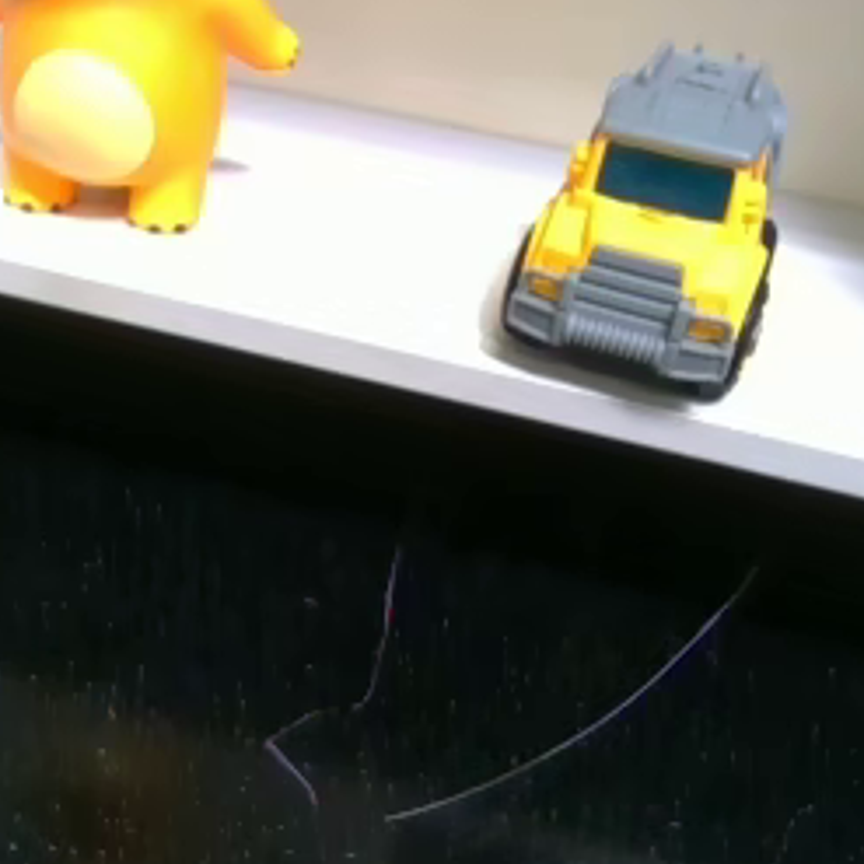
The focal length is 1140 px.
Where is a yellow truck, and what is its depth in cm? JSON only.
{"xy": [645, 257], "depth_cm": 27.2}
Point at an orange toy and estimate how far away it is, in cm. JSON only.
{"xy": [124, 5], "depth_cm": 30.4}
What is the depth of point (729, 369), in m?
0.277
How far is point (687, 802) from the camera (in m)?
0.299
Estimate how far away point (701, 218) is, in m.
0.278
